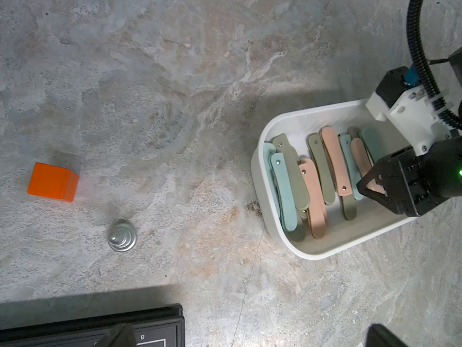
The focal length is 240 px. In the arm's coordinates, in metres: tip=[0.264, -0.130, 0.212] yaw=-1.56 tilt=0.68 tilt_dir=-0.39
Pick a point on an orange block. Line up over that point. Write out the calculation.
Orange block: at (52, 181)
Spot straight below the gripper: (196, 271)
Error right in the picture ≈ -0.140 m
Error up in the picture ≈ 0.089 m
Picture right, in the arm's axes = (cos(yaw), sin(yaw)) = (cos(-1.56), sin(-1.56)) = (0.011, -1.000)
Picture up, in the arm's axes = (-sin(yaw), cos(yaw)) = (1.000, 0.011)
Move = error right × picture right + error up × picture up = -0.140 × (0.011, -1.000) + 0.089 × (1.000, 0.011) = (0.087, 0.141) m
Target = tip + move = (0.264, -0.130) + (0.087, 0.141) = (0.351, 0.011) m
Distance to move = √(0.087² + 0.141²) = 0.166 m
Lined up before moving (within 0.02 m)? 0.166 ≥ 0.02, so no
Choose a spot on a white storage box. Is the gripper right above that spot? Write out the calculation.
White storage box: at (348, 118)
Spot straight below the gripper: (196, 271)
Error right in the picture ≈ 0.209 m
Error up in the picture ≈ 0.196 m
Picture right, in the arm's axes = (cos(yaw), sin(yaw)) = (cos(-1.56), sin(-1.56)) = (0.011, -1.000)
Picture up, in the arm's axes = (-sin(yaw), cos(yaw)) = (1.000, 0.011)
Move = error right × picture right + error up × picture up = 0.209 × (0.011, -1.000) + 0.196 × (1.000, 0.011) = (0.198, -0.207) m
Target = tip + move = (0.264, -0.130) + (0.198, -0.207) = (0.462, -0.337) m
Distance to move = √(0.198² + (-0.207)²) = 0.286 m
Lined up (within 0.02 m)? 0.286 ≥ 0.02, so no
